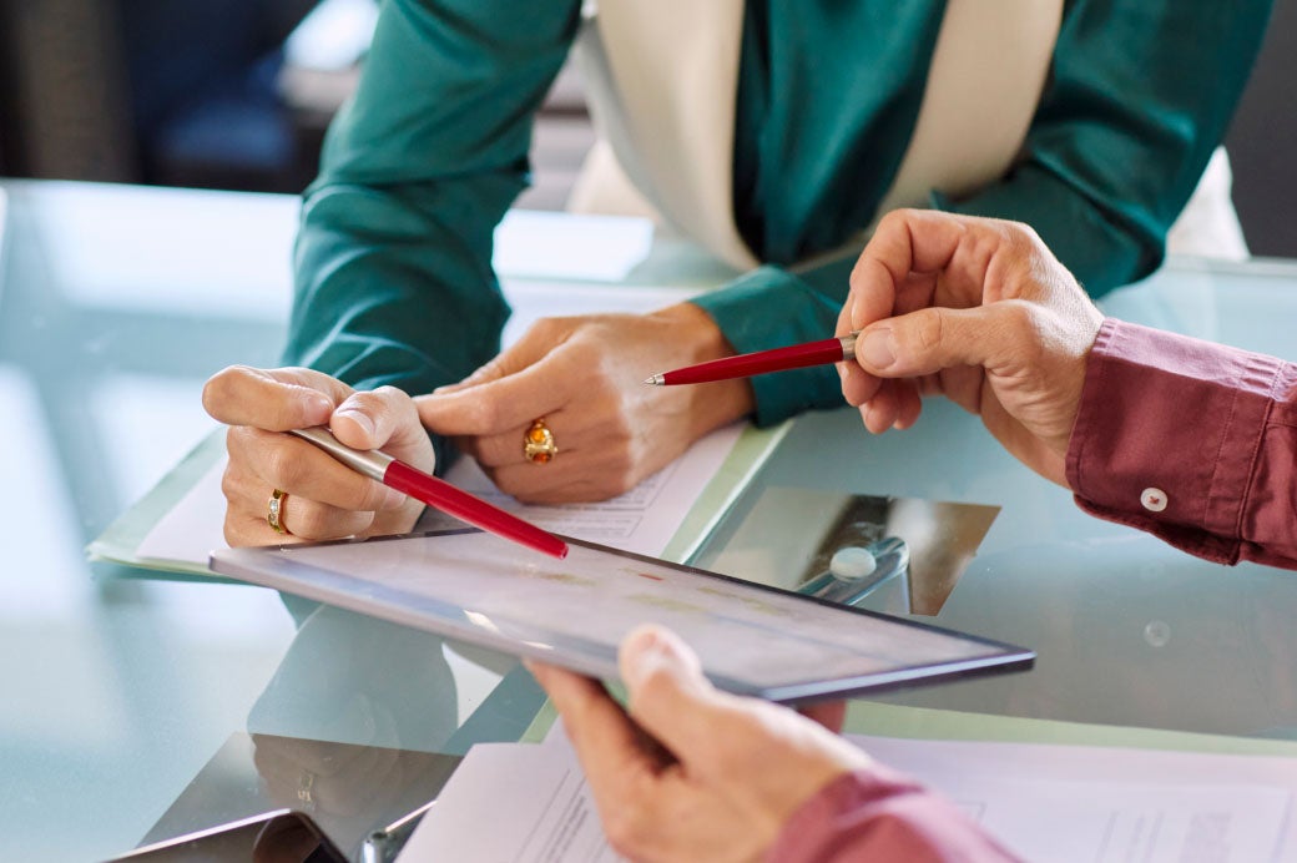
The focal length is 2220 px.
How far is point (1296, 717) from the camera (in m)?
0.85
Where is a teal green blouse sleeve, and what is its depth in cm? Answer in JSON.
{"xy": [783, 324], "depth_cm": 111.9}
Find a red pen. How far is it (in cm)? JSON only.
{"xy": [434, 493], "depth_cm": 89.4}
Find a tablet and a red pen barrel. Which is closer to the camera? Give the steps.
Tablet: pixel (614, 607), depth ≈ 81.2 cm
Red pen barrel: pixel (758, 363), depth ≈ 95.8 cm
Comparison: 81.2 < 95.8
Closer to the camera: tablet
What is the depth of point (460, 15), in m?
1.18
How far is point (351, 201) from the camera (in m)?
1.19
